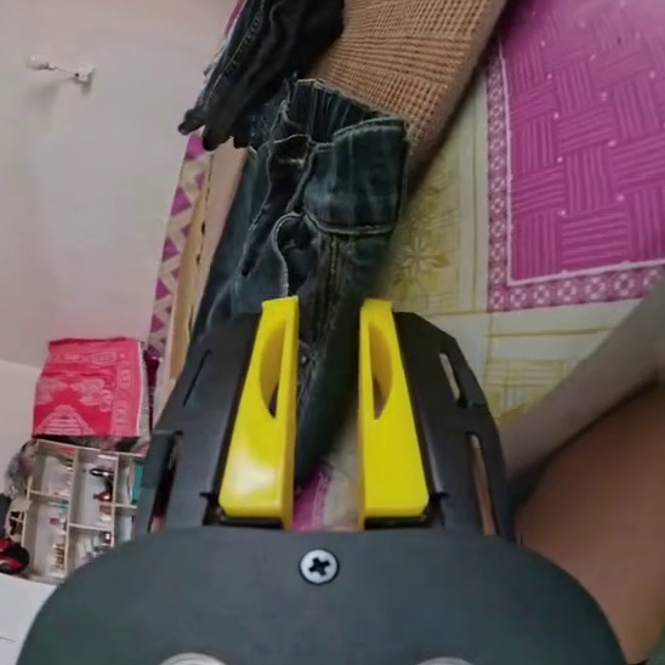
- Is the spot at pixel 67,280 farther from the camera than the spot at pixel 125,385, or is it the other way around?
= spot at pixel 125,385
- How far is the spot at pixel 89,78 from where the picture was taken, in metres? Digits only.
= 1.48
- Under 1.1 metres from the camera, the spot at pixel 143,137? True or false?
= false
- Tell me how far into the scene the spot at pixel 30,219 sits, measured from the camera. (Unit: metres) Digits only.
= 2.03
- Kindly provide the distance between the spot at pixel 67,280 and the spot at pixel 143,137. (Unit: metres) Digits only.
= 1.57
